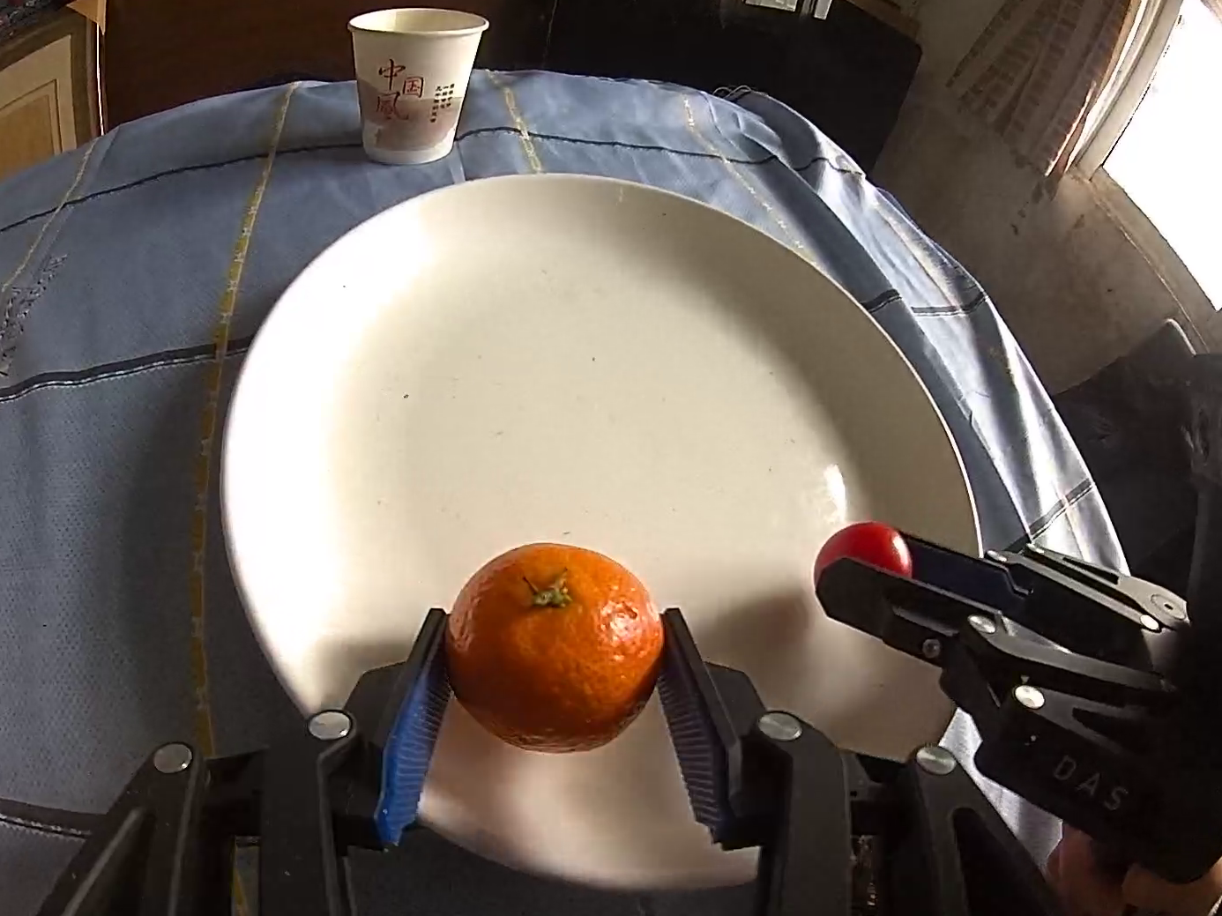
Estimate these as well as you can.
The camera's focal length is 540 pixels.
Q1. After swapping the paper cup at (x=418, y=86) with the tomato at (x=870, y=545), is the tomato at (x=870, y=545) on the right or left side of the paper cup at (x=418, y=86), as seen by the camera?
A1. Left.

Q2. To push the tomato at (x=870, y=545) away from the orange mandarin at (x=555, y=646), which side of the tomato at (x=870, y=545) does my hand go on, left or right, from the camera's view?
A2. Left.

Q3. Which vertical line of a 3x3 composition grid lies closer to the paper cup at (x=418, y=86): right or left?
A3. Left.

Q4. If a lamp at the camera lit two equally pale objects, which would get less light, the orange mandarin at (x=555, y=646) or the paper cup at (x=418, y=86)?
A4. The paper cup.

